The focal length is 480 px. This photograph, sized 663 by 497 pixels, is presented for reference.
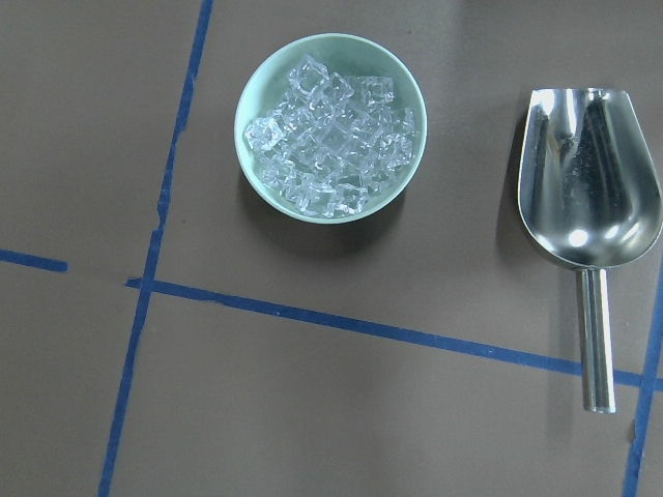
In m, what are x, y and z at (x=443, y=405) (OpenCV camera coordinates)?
(0.087, 0.124, 0.375)

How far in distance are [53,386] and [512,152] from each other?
42.5 cm

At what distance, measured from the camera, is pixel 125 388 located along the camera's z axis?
0.40 metres

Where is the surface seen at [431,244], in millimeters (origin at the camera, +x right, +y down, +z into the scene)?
(79, -2, 382)

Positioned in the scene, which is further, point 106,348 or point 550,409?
point 106,348

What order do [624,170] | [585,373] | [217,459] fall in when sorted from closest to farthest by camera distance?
[585,373] → [624,170] → [217,459]

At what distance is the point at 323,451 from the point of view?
14.98 inches

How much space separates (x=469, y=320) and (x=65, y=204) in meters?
0.35

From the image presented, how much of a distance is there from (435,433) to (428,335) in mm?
76

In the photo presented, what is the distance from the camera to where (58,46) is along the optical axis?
418mm

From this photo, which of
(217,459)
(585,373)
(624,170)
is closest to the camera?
(585,373)

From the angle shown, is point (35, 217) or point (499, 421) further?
point (35, 217)

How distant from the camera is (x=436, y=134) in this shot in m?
0.39

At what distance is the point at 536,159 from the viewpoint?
1.157 ft

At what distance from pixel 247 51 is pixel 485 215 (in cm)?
24.0

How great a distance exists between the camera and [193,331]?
39.5 cm

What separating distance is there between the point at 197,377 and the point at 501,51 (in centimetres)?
36.2

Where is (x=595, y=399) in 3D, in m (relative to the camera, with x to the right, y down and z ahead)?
(0.171, 0.099, 0.312)

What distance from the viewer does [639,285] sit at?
14.47 inches

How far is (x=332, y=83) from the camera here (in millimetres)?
357

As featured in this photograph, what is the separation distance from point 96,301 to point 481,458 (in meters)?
0.34

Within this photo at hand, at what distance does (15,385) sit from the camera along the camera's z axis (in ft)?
1.33

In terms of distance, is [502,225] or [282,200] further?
[502,225]
